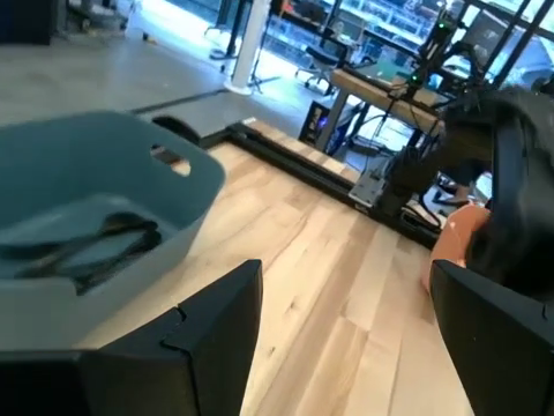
For this image, determine the depth of the point at (208, 94).
3.30 meters
From where this photo was taken, how far away is the point at (150, 90)?
2.94 meters
i need the depth for the point at (223, 76)
3.83 meters
Which is at less depth: the point at (256, 35) or the point at (301, 91)?
the point at (256, 35)
How far away from the viewer does the point at (122, 156) sit?
0.49 meters
What's the camera's distance to the point at (126, 75)?
3.01 meters
How far are the point at (208, 94) and the point at (126, 75) from each other?
0.64 meters
